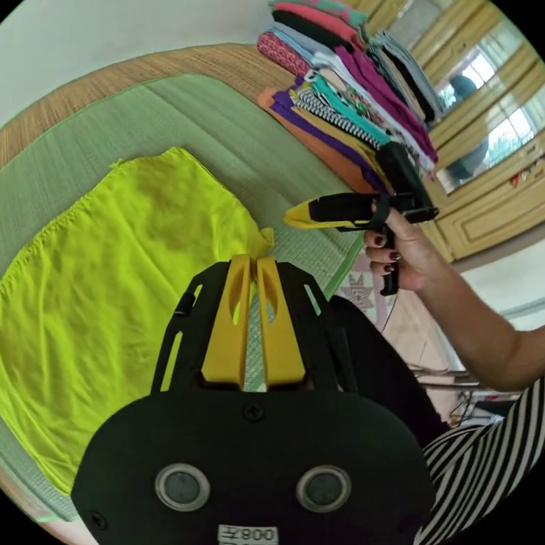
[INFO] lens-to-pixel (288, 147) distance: 498 mm.
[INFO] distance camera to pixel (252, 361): 327 mm.
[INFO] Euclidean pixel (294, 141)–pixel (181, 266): 490 mm.
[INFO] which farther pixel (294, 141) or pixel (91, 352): Pixel (294, 141).
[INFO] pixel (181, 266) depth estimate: 311 mm.
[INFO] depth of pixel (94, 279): 248 mm.
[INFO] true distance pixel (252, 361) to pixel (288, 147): 549 mm.
